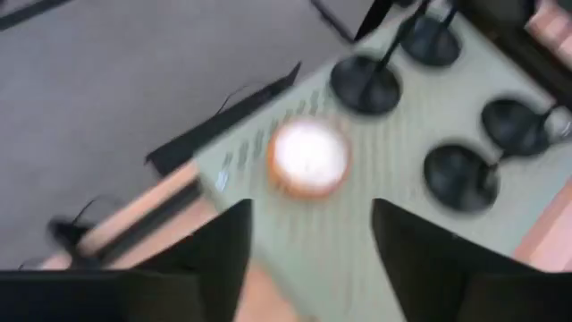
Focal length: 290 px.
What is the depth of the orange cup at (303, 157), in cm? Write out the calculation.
Real span ≈ 6.2 cm
Opposite edges: (267, 154), (348, 161)
Apparent span = sqrt((348 - 267)^2 + (161 - 154)^2) = 81 px
Distance from the camera = focal length * real span / apparent span = 290 * 6.2 / 81 = 22.2 cm
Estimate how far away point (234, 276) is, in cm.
8.2
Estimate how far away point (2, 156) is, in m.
1.129
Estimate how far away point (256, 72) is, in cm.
143.6
